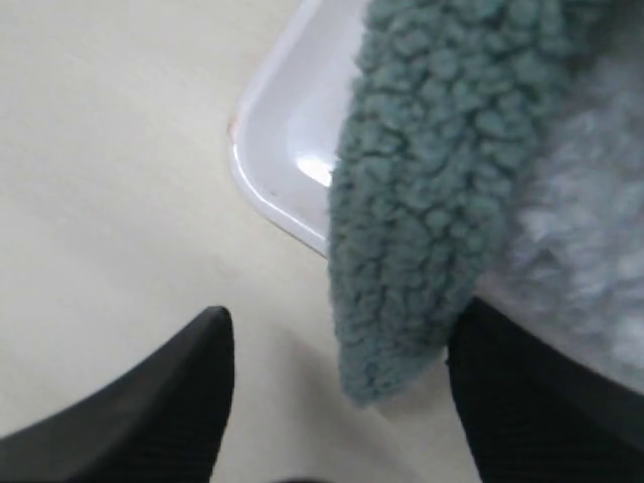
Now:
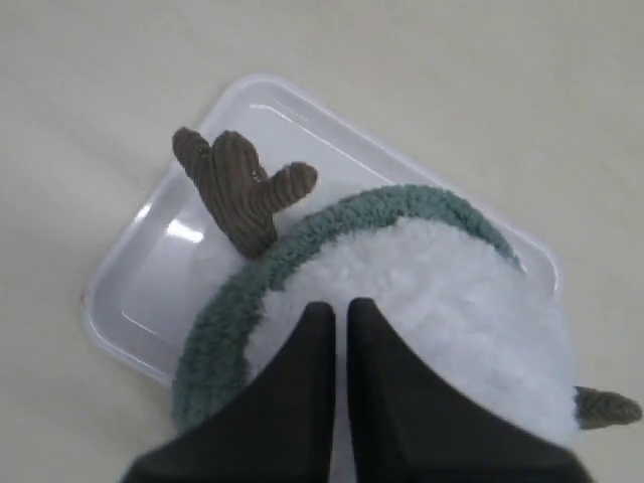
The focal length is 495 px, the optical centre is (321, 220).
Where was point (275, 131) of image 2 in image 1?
out of view
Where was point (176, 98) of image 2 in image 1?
out of view
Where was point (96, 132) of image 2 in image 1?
out of view
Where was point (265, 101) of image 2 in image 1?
out of view
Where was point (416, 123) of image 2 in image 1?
out of view
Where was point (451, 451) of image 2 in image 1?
on the gripper
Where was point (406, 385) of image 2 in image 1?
on the gripper
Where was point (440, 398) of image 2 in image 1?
on the gripper
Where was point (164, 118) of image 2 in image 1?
out of view
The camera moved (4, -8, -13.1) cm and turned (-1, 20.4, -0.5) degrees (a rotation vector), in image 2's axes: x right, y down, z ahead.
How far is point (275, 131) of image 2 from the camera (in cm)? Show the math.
Same point in image 1: out of view, so can't triangulate
Estimated depth ≈ 32.7 cm
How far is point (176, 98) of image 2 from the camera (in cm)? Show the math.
Same point in image 1: out of view, so can't triangulate
Estimated depth ≈ 31.9 cm
